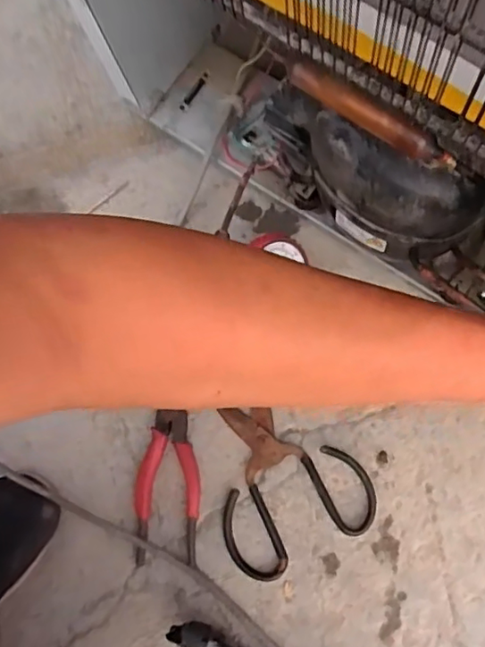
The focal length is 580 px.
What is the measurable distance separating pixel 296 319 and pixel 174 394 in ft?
0.218

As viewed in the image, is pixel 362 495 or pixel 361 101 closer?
pixel 361 101

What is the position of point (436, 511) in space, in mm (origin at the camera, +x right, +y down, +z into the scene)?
(184, 178, 529)

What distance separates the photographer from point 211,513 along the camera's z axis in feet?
1.808

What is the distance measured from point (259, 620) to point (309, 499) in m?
0.120

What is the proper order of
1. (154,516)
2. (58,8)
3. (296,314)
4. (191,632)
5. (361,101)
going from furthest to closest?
(58,8), (154,516), (191,632), (361,101), (296,314)

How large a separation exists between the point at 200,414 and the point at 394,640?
0.913 ft

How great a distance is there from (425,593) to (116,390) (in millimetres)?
405

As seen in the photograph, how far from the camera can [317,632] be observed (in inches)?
20.58

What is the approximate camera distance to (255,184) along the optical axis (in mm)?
591

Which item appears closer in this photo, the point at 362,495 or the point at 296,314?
the point at 296,314

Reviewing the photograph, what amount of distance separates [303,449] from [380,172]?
0.891ft

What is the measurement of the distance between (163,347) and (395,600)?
0.402m

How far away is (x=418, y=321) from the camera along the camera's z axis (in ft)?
0.942

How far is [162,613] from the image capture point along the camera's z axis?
1.781 ft

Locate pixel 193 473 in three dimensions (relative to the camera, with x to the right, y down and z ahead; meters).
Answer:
(-0.046, 0.145, 0.558)

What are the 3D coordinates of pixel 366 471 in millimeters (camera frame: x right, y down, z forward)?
(119, 142, 542)

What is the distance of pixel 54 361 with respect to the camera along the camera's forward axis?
23.1 centimetres

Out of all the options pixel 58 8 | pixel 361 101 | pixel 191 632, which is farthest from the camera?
pixel 58 8

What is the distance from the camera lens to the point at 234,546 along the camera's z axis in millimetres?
541

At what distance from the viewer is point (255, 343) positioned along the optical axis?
0.260 meters

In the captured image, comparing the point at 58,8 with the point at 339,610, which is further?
the point at 58,8

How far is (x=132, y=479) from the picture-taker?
0.569 metres
